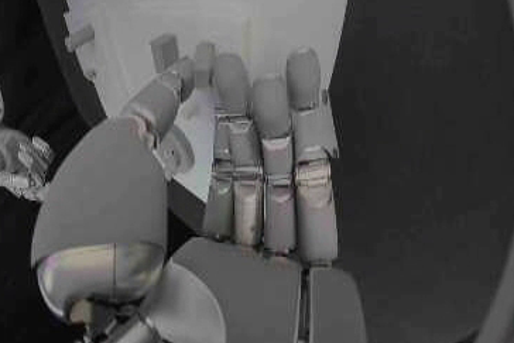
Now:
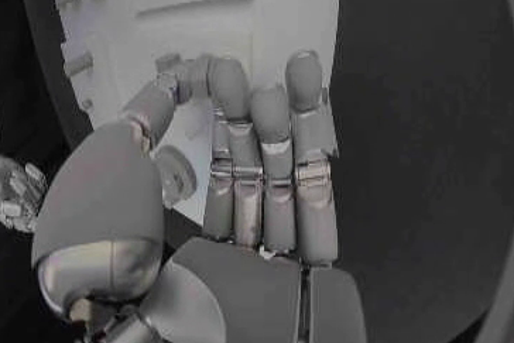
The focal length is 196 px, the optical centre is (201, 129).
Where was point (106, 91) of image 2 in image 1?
[108, 63]
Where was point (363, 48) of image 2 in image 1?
[370, 51]
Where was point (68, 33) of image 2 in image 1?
[70, 3]
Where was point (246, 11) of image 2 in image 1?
out of view
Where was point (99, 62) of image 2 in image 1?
[100, 36]
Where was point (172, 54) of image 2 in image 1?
[170, 35]
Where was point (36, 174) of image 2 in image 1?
[42, 146]
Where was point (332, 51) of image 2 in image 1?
[335, 49]
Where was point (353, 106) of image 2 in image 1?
[354, 108]
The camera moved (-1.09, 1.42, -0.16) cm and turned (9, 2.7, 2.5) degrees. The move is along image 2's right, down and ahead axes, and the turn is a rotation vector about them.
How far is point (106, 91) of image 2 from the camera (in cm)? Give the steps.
Same point in image 1: (108, 63)
Lens distortion: too large to triangulate
Depth ≈ 24.6 cm
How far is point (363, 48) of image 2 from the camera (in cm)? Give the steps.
Same point in image 1: (370, 51)
Lens distortion: too large to triangulate
Depth ≈ 9.1 cm
